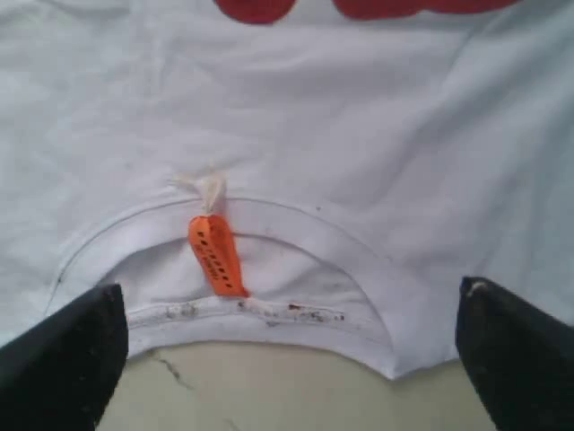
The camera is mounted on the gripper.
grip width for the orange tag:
2 centimeters.
